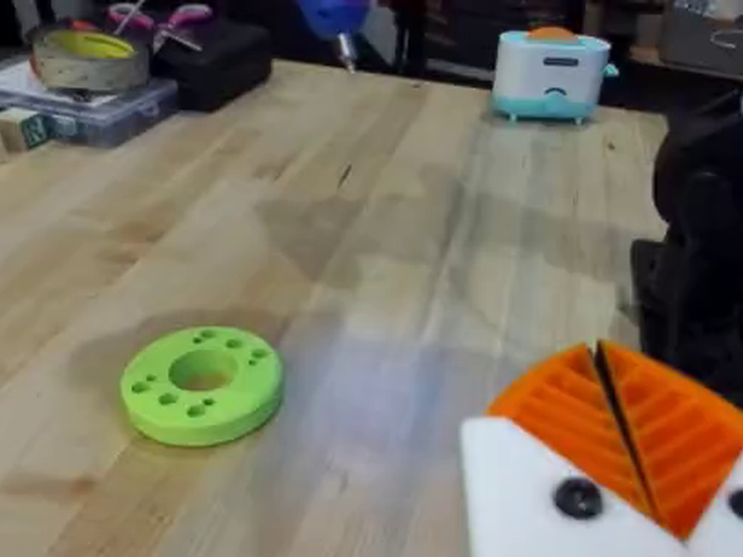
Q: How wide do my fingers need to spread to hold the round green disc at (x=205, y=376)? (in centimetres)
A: 8.6 cm
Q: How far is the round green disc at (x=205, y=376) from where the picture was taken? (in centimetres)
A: 40.3 cm
